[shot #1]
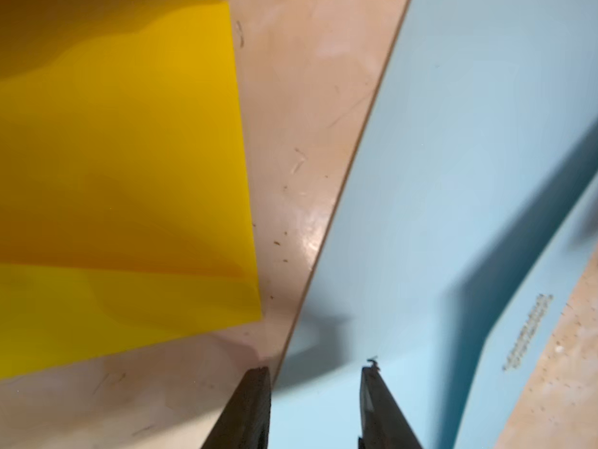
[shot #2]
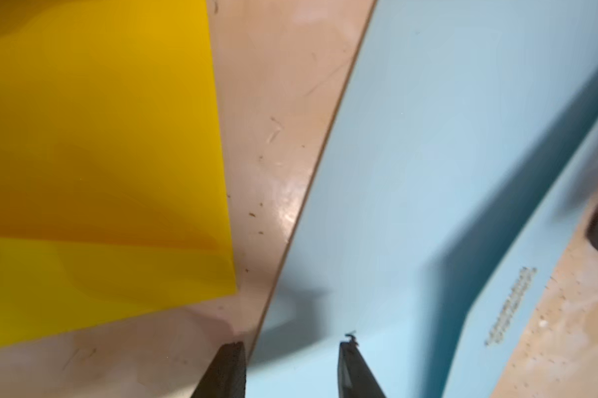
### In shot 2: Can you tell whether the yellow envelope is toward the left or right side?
Left

